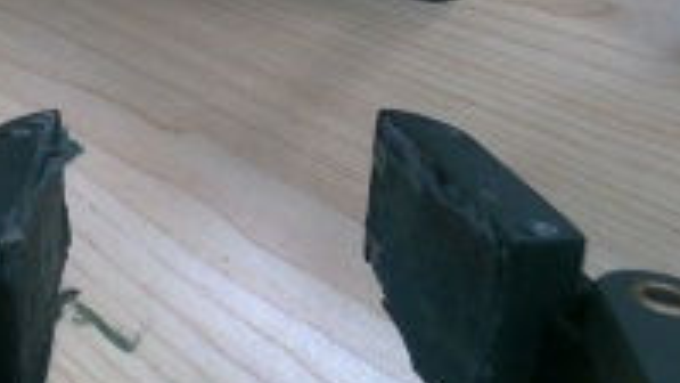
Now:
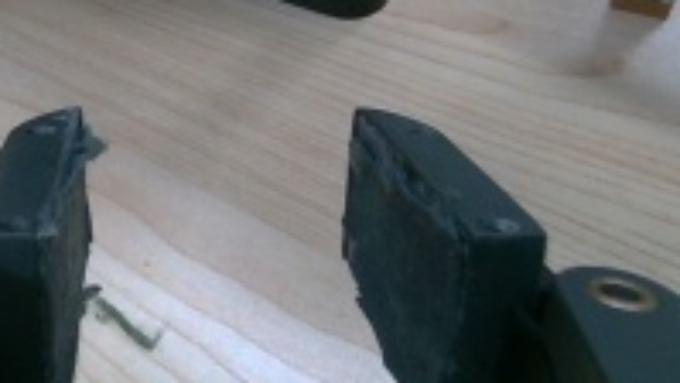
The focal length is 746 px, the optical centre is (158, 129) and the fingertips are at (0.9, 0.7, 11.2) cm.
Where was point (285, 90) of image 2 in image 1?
[369, 77]
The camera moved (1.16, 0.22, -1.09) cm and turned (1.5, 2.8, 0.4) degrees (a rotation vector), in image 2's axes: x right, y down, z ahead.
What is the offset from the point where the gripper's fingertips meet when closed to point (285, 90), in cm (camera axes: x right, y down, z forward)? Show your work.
In image 1: (369, 77)
Lens distortion: small
Corrected for the turn = (369, 77) rotated by (-1.5, -2.8, -0.4) degrees = (330, 96)
Disparity in x = 330 − 285 = 45 px
Pixels from centre = 330 − 158 = 172 px
Depth = (focal length × move right − pixels from centre × move ahead) / disparity = (746 × 1.16 − 172 × (-1.09)) / 45 = (865.36 − (-187.48)) / 45 = 1052.84 / 45 = 23.4 cm
Right of the camera = (x − centre x) × depth / focal length = (285 − 158) × 23.4 / 746 = 4.0 cm
Down from the camera = (y − centre y) × depth / focal length = (90 − 129) × 23.4 / 746 = -1.2 cm
From the fingertips = (right, down, depth) − fingertips = (4.0, -1.2, 23.4) − (0.9, 0.7, 11.2) = (3.1, -1.9, 12.2) cm
Would closing now pinch that exact spot? no
